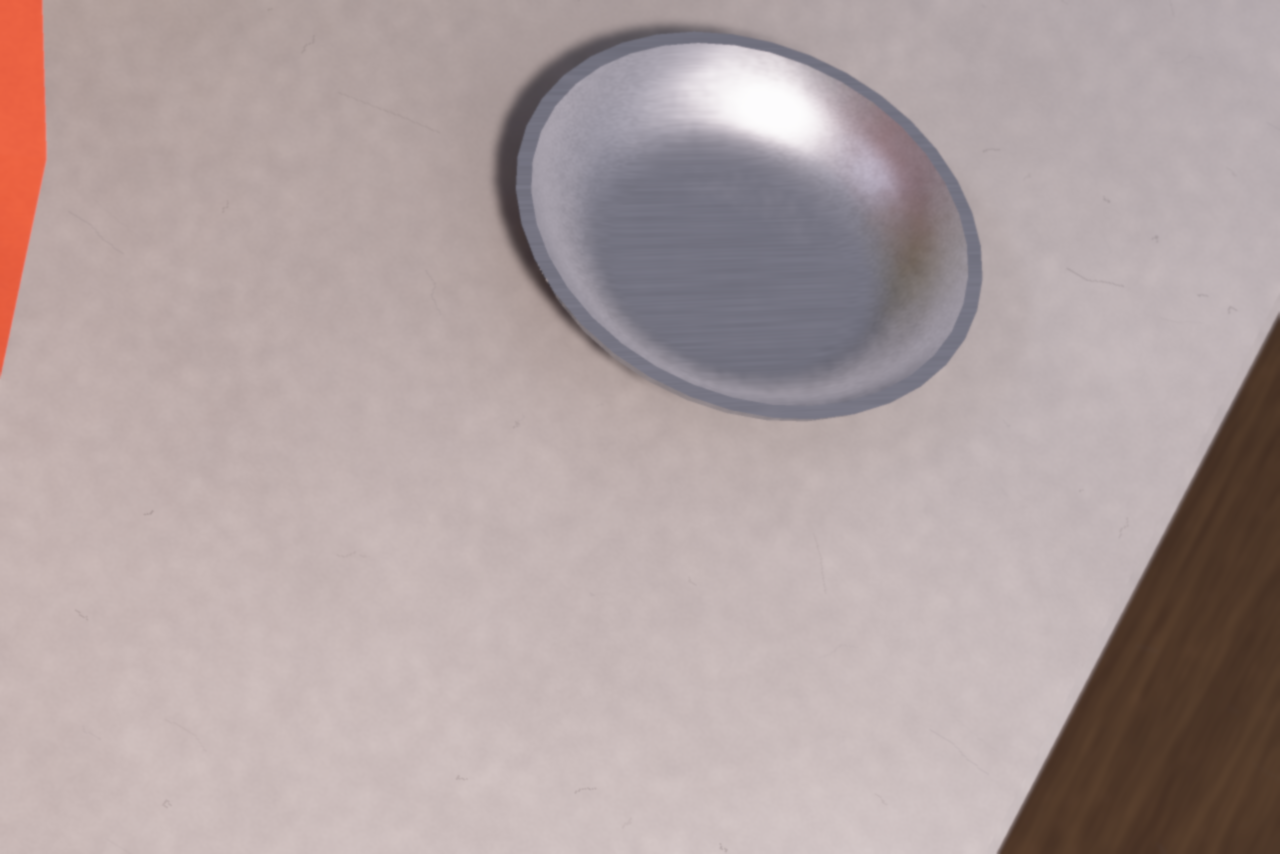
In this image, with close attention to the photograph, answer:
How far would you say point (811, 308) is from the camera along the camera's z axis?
26.58 inches

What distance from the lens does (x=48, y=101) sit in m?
0.66

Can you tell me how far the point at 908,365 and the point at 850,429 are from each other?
0.058 ft

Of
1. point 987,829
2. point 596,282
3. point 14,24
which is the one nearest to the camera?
point 14,24

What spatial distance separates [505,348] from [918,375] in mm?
79

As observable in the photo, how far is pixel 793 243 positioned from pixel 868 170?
23 millimetres

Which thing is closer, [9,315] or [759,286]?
[9,315]

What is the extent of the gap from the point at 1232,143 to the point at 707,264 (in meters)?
0.14

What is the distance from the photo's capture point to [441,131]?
68.1 centimetres

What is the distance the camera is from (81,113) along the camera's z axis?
65.9 centimetres

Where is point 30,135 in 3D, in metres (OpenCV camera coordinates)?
(-0.066, -0.032, 0.371)

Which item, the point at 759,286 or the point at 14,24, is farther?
the point at 759,286

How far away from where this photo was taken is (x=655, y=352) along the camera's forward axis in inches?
25.87

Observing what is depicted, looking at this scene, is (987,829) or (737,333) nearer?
(987,829)

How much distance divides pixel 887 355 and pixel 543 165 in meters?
0.08

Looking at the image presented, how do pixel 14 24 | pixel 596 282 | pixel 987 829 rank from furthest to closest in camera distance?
pixel 596 282 > pixel 987 829 > pixel 14 24

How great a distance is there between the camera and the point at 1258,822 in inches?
70.58

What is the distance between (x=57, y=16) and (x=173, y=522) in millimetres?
118

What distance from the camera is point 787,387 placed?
0.66 m

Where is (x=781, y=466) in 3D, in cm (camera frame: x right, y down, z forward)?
(2.7, 0.8, 65.6)

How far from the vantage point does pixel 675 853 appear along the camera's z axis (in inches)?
23.64

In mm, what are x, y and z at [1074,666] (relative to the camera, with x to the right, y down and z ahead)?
(82, 45, 647)

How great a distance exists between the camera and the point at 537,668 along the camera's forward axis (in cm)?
61.5
